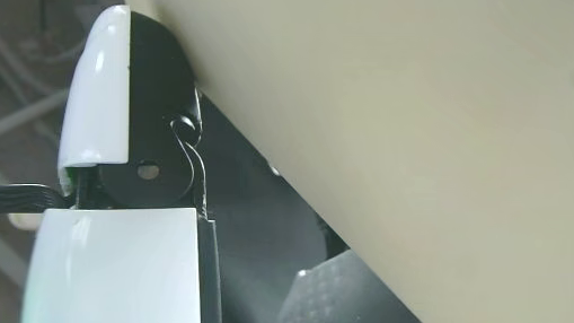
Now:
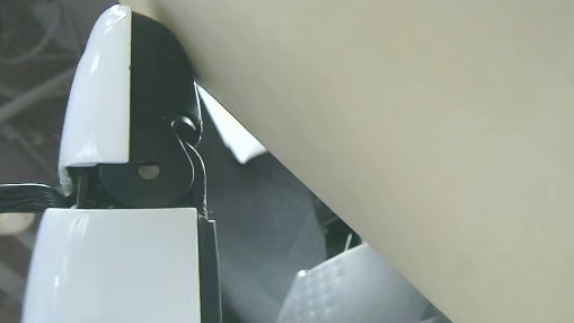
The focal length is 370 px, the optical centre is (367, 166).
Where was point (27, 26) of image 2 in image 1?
[70, 26]
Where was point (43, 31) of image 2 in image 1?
[83, 31]
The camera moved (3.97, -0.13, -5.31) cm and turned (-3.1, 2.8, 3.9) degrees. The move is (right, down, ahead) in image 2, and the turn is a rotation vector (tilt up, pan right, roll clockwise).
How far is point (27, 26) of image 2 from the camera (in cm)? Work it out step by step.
Same point in image 1: (70, 26)
Lens distortion: too large to triangulate
Estimated depth ≈ 148.3 cm
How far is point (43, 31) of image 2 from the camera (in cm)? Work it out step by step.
Same point in image 1: (83, 31)
Lens distortion: small
Without the rotation = (83, 31) rotated by (3.1, -2.8, -3.9) degrees = (37, 23)
Parallax in y = 23 − 31 = -8 px, too small to triangulate
Estimated depth ≈ 151.6 cm
